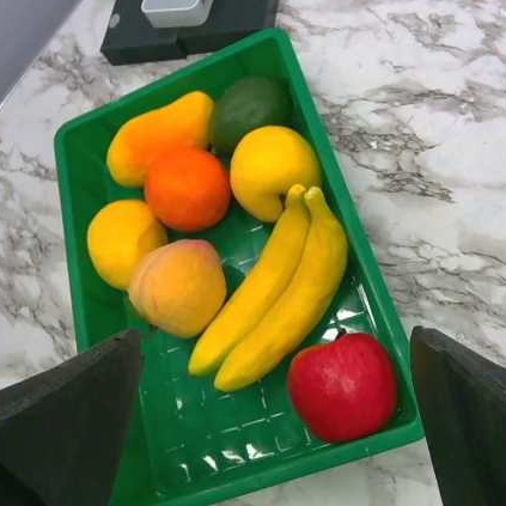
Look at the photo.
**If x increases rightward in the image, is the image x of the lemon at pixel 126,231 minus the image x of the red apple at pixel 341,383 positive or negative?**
negative

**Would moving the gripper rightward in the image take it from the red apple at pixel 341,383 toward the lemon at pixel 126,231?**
no

